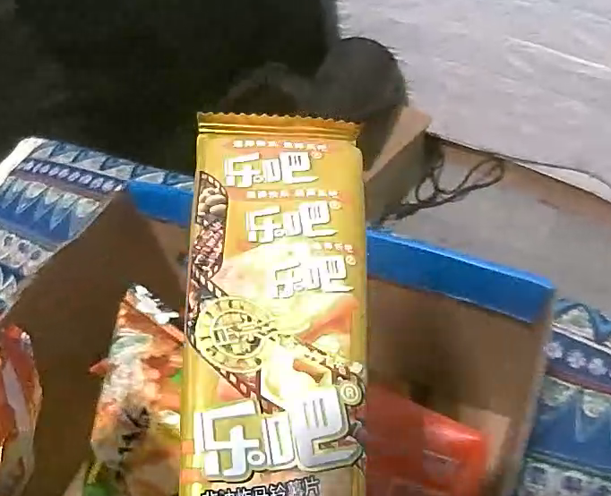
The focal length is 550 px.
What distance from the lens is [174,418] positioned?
0.19 meters

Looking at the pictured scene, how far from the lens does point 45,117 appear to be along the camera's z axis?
1.809 feet

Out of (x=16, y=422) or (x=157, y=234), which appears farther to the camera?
(x=157, y=234)

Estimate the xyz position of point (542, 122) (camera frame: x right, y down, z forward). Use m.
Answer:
(0.365, -0.211, 0.798)

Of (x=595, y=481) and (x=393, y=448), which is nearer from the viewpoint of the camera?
(x=393, y=448)

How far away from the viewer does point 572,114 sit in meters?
0.75

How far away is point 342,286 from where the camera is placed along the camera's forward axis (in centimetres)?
11.2

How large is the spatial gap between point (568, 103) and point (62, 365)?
0.76 meters

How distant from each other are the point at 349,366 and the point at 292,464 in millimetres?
22

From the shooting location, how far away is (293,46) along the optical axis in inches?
31.83

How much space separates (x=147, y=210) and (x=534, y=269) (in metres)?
0.65

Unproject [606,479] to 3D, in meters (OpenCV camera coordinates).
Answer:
(0.153, 0.105, 0.228)

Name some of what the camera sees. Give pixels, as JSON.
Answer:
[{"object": "open cardboard box", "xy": [510, 423]}]

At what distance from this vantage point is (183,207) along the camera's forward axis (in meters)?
0.28

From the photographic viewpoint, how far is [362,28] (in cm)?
85.8

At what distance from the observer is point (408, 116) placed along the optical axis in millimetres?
892

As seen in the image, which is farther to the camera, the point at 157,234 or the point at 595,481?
the point at 157,234

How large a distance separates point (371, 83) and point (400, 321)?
62.0 centimetres
